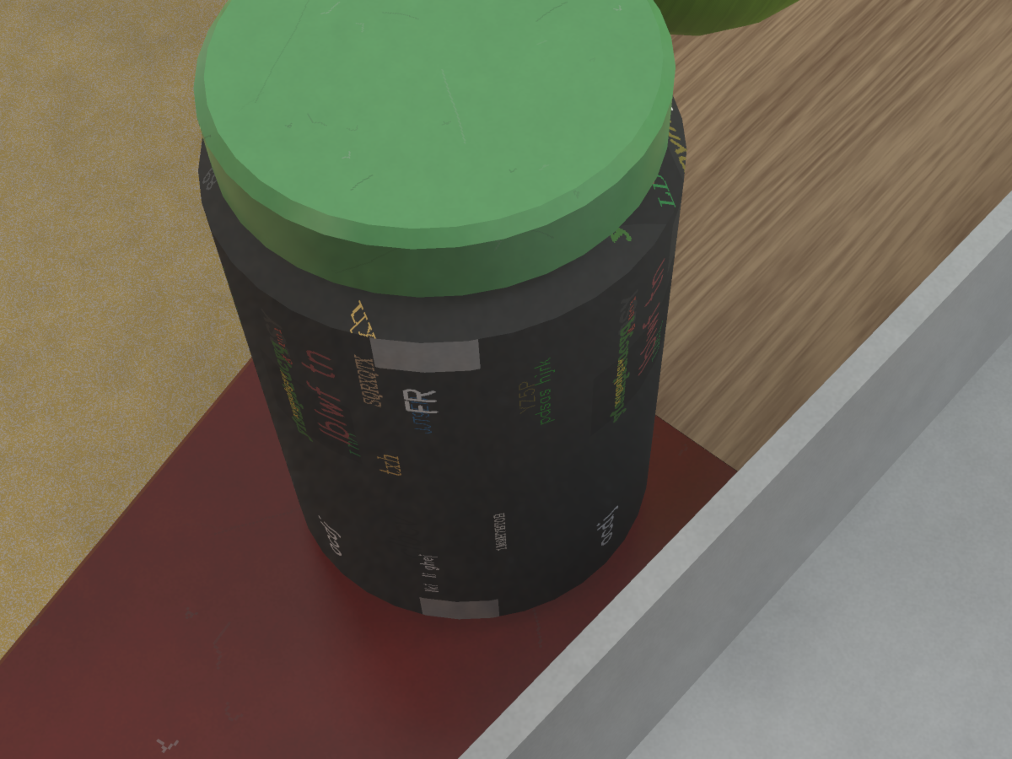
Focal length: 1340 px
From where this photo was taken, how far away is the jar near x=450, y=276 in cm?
19.1

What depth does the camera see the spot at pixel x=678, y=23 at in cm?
25.0

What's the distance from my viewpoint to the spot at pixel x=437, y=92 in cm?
20.0

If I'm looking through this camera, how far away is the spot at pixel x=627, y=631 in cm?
20.7

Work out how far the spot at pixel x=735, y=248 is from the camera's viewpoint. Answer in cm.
34.4

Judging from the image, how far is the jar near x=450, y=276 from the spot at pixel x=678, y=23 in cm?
8.8

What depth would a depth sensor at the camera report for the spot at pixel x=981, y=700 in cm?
27.3

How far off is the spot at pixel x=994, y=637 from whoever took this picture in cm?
28.0

